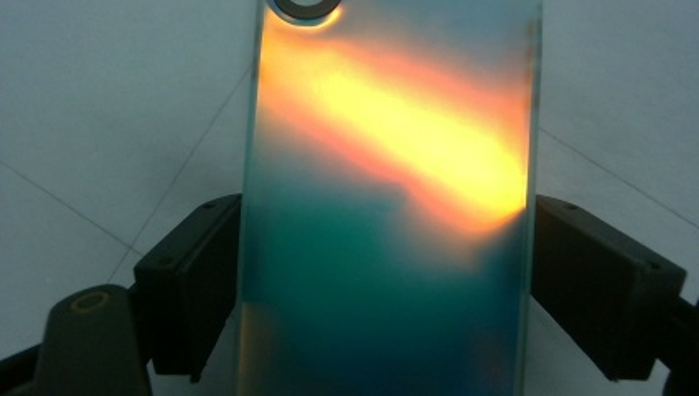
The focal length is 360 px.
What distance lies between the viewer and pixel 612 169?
0.102m

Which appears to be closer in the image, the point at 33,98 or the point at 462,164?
the point at 462,164

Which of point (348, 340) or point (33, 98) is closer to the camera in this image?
point (348, 340)

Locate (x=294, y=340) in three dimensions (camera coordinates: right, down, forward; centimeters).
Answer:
(-1.3, 3.4, 8.4)

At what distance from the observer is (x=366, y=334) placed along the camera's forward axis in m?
0.084

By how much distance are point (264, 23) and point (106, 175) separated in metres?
0.064

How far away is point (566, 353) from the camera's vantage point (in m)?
0.101

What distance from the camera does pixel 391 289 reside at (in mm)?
85

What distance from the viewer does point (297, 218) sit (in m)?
0.086

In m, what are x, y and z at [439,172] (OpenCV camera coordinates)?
(0.022, -0.006, 0.086)

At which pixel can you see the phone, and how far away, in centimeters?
[388, 205], 8.6 centimeters

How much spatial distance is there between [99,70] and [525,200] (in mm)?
124

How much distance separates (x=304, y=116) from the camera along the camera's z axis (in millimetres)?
87

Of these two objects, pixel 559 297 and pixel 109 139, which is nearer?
pixel 559 297

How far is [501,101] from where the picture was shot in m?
0.086

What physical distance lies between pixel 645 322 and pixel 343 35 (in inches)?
3.33

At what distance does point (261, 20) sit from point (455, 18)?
0.161 feet

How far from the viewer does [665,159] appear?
102 mm
